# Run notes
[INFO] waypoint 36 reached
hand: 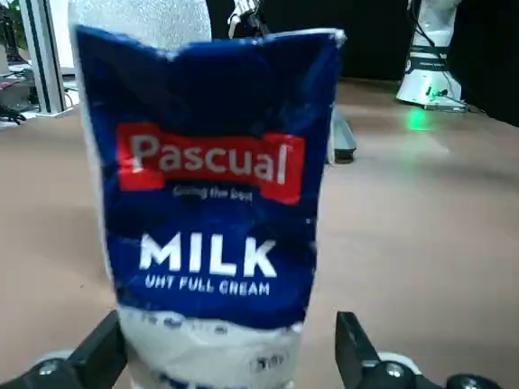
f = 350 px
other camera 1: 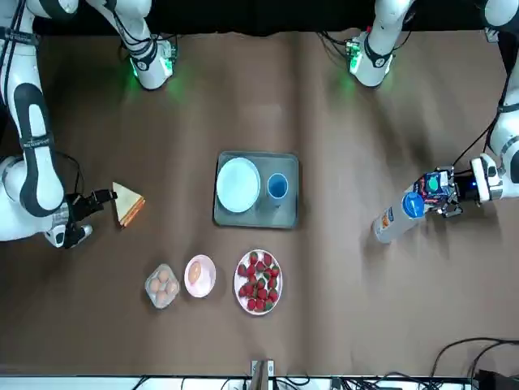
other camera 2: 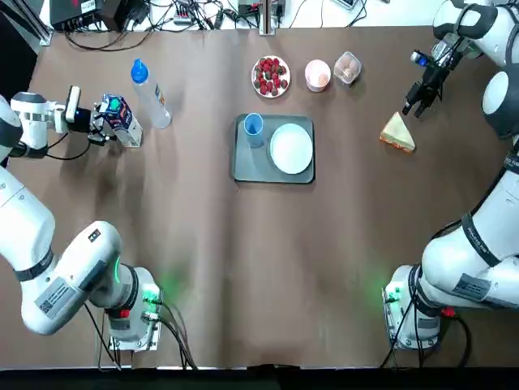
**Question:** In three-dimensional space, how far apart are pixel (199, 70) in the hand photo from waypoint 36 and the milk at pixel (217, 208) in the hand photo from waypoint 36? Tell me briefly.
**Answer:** It's about 39 millimeters.

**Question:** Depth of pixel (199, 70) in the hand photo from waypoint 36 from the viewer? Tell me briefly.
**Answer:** Estimated at 87 millimeters.

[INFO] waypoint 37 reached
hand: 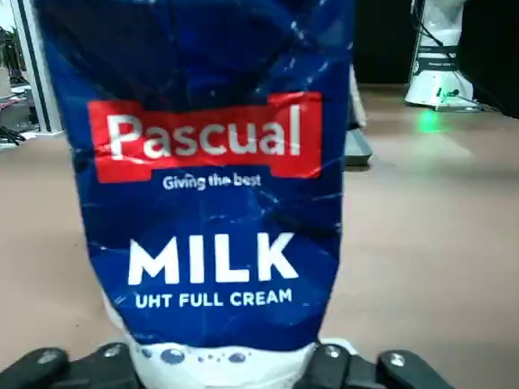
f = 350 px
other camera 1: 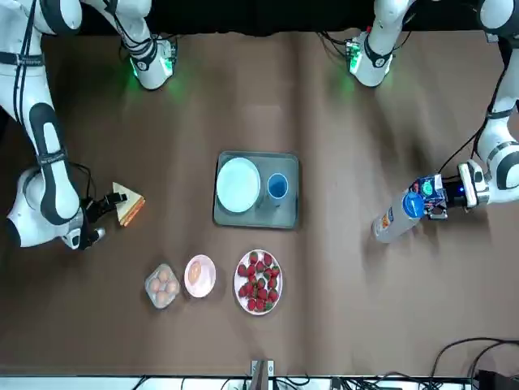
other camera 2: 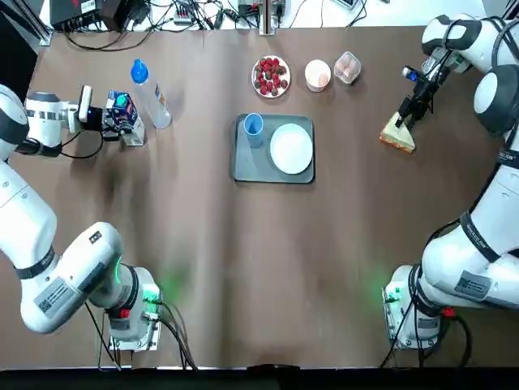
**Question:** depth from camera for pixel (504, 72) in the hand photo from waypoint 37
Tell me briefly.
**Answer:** Estimated at 1019 millimeters.

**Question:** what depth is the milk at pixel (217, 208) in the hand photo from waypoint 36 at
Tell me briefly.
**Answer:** It's roughly 105 millimeters from the lens.

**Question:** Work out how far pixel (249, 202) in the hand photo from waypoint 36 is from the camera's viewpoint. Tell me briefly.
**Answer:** 104 millimeters, roughly.

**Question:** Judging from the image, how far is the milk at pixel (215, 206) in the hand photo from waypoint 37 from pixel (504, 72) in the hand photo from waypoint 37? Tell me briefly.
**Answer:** 1232 millimeters

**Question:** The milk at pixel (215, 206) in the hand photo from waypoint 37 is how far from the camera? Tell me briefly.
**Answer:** Close to 77 millimeters.

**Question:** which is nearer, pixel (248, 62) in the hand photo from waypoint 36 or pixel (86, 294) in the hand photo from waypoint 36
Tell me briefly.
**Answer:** The nearer one is pixel (248, 62) in the hand photo from waypoint 36.

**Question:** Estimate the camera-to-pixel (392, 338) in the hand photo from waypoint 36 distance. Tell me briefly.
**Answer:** Pixel (392, 338) in the hand photo from waypoint 36 sits about 261 millimeters away.

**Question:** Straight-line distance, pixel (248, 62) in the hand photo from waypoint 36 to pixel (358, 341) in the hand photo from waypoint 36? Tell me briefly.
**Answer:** About 91 millimeters apart.

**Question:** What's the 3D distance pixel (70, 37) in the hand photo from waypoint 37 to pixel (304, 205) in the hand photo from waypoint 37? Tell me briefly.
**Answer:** roughly 57 millimeters

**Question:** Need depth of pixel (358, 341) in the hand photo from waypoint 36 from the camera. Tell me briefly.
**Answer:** The depth is 113 millimeters.

